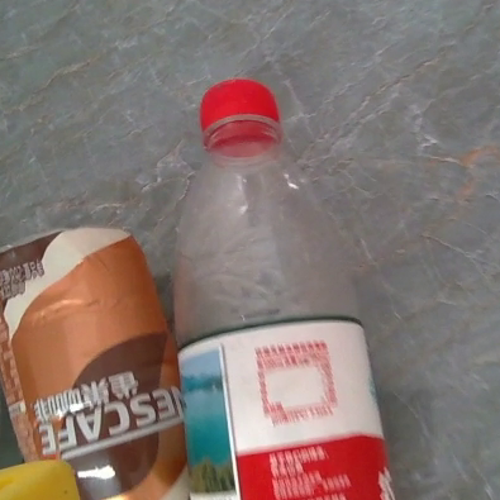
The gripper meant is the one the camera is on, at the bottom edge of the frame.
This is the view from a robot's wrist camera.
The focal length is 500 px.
How far must the end effector move forward until its tips are level with the red cap at column 234, row 96? In cm, please.

around 13 centimeters

You're trying to reach the red cap at column 234, row 96. Move left or right?

left

which way in the cam pic up or down so the jaws face the red cap at column 234, row 96

up

